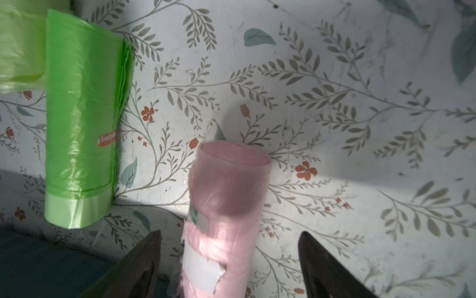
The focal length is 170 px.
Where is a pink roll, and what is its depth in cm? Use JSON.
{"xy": [226, 206], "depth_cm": 9.4}
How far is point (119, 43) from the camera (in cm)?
12.4
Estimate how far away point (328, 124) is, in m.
0.119
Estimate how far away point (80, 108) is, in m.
0.115
